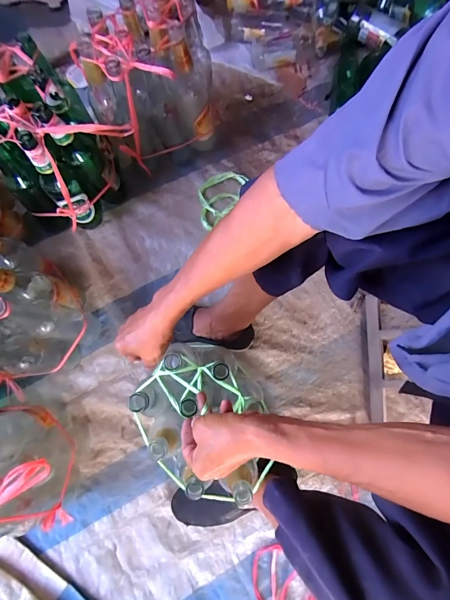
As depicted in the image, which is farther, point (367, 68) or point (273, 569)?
point (367, 68)

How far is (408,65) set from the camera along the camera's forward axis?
20.3 cm

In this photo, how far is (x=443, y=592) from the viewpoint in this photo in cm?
22.5

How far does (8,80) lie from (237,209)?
526mm

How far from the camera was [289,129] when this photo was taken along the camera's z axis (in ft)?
2.725

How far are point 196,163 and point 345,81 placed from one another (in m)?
0.472

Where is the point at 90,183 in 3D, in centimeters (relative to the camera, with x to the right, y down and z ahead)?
(-28.3, -24.2, 66.9)

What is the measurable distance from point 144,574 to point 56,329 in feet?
1.677

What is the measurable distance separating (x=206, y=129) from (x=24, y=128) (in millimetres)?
368

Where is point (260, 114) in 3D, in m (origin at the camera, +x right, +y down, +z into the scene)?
(0.094, -0.483, 0.834)

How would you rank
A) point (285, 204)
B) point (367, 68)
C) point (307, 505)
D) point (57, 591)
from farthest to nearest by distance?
point (367, 68) → point (57, 591) → point (307, 505) → point (285, 204)

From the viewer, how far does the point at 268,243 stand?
1.067ft

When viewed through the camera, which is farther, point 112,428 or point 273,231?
point 112,428

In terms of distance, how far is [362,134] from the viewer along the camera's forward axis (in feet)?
0.730

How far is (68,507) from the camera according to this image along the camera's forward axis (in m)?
0.607

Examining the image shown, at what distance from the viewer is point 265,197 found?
11.53 inches

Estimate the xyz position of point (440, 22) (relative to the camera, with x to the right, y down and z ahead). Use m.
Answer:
(0.128, -0.165, 0.190)

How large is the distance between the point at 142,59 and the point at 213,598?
100.5 centimetres

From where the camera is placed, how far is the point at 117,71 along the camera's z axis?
21.41 inches

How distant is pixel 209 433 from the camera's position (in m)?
0.347

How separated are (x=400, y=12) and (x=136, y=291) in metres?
0.969

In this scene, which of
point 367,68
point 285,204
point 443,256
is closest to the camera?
point 285,204

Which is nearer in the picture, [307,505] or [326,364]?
[307,505]
